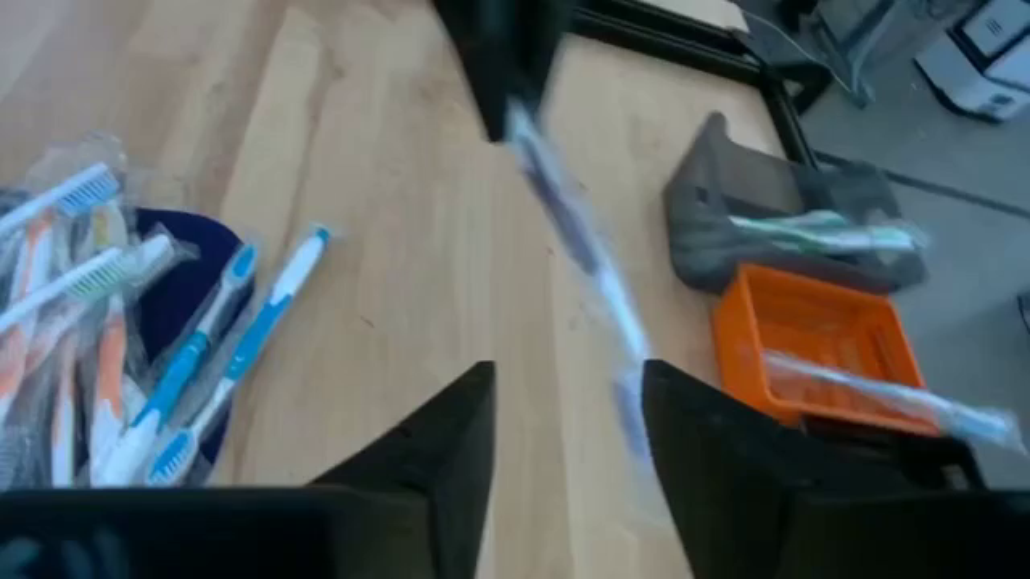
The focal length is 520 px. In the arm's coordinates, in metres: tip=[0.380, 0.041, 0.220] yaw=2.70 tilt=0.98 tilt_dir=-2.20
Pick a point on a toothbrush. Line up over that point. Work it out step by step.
Toothbrush: at (177, 455)
Going straight down, the gripper lands at: (428, 539)
Offset right in the picture ~ -0.126 m
Offset up in the picture ~ 0.026 m
Picture right, in the arm's axes = (cos(yaw), sin(yaw)) = (cos(2.70), sin(2.70)) = (-0.904, 0.427)
Picture up, in the arm's axes = (-sin(yaw), cos(yaw)) = (-0.427, -0.904)
Move = offset right * picture right + offset up * picture up = -0.126 * (-0.904, 0.427) + 0.026 * (-0.427, -0.904) = (0.103, -0.077) m
Target = tip + move = (0.380, 0.041) + (0.103, -0.077) = (0.483, -0.036) m
Distance to move = sqrt(0.103**2 + (-0.077)**2) = 0.129 m
Lined up before moving (within 0.02 m)? 0.129 >= 0.02, so no
